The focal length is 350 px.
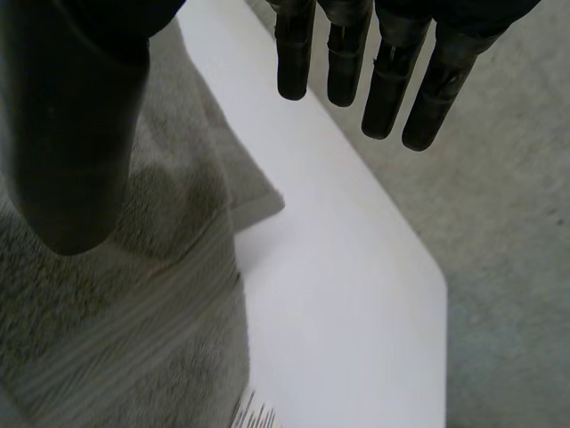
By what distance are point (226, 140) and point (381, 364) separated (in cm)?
26.9

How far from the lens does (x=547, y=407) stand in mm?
689

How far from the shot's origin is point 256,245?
0.30m

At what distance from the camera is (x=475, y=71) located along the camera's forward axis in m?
0.56

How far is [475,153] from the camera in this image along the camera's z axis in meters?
0.60

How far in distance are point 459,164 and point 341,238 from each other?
32.7cm

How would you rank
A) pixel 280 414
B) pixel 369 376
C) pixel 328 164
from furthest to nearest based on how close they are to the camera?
pixel 328 164
pixel 369 376
pixel 280 414

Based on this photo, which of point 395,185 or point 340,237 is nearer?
point 340,237

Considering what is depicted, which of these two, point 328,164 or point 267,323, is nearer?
point 267,323

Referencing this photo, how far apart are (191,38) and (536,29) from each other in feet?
1.63

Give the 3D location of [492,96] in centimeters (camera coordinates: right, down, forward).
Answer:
(34.1, -18.5, 56.2)

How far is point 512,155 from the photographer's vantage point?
1.895 ft

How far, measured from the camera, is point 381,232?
0.55 metres

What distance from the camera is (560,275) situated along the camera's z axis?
1.985 ft

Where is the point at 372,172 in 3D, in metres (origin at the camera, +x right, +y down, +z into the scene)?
(0.177, -0.075, 0.682)

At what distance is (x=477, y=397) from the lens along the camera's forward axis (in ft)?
2.44

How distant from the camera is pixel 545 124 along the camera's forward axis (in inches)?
21.48

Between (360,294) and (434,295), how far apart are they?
26.0cm

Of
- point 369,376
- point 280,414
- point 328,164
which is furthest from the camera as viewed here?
point 328,164

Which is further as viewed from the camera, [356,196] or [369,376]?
[356,196]

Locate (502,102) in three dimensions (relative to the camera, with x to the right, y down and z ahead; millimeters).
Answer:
(356, -175, 560)

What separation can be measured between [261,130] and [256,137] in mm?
24

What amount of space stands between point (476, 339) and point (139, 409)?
0.74 meters
